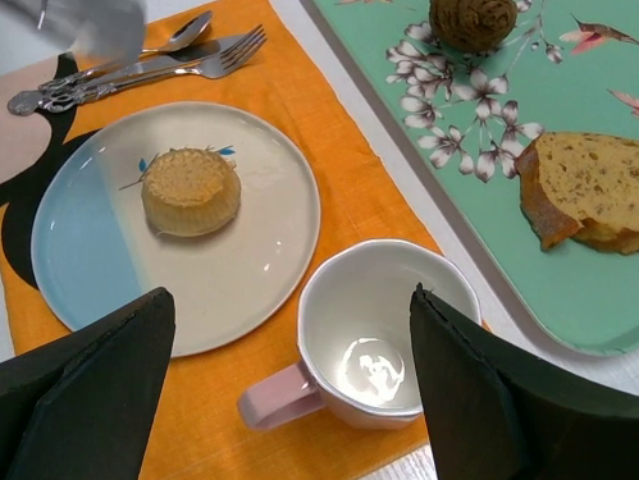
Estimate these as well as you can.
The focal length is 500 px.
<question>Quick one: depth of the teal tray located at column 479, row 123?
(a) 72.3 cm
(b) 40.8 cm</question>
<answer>b</answer>
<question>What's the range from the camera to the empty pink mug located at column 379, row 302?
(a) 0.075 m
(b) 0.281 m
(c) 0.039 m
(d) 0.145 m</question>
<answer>b</answer>
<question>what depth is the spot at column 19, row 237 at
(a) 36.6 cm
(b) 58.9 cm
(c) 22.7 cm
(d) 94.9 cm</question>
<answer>a</answer>
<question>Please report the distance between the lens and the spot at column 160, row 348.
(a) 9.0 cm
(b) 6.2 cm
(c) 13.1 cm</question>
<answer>c</answer>
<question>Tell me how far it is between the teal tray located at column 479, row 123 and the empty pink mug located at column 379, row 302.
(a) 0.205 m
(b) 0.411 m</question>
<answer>a</answer>
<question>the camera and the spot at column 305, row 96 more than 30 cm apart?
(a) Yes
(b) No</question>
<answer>a</answer>
